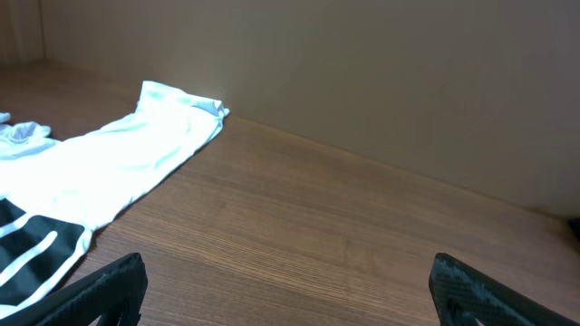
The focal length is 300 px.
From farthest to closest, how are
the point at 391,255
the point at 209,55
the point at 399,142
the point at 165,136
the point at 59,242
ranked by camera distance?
the point at 399,142 → the point at 209,55 → the point at 165,136 → the point at 391,255 → the point at 59,242

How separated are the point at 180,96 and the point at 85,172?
0.848 feet

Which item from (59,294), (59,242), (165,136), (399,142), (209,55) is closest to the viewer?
(59,294)

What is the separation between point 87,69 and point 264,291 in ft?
1.953

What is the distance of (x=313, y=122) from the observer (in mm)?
610

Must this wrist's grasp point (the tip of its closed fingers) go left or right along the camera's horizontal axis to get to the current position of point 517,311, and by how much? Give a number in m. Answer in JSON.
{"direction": "right", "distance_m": 0.048}

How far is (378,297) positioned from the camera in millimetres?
319

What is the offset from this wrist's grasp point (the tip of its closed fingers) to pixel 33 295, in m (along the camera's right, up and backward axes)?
(-0.186, -0.062, -0.117)

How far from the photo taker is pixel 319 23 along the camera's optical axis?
0.514m

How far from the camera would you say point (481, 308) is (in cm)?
7.1

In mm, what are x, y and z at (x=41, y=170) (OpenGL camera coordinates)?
(-267, -8, -311)

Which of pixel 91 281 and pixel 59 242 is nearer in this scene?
pixel 91 281

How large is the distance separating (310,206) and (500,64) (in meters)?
0.426

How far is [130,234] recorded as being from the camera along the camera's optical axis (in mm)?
293

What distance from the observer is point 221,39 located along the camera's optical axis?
1.791ft

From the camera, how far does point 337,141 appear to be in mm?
626

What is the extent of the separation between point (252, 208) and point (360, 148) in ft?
1.077

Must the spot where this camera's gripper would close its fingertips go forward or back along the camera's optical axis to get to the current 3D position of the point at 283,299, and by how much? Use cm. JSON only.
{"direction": "forward", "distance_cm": 18.8}

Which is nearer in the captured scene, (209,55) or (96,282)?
(96,282)

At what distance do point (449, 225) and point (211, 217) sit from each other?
39.6cm

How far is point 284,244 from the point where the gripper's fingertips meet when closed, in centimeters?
25.7

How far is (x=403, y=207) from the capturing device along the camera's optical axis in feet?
1.638

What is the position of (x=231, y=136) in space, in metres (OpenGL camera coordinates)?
(-0.107, 0.049, -0.533)

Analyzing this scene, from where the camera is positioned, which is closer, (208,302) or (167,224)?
(208,302)

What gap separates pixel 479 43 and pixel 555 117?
217mm

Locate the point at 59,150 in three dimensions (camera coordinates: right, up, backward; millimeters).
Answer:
(-279, 15, -352)

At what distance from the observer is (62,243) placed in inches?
9.97
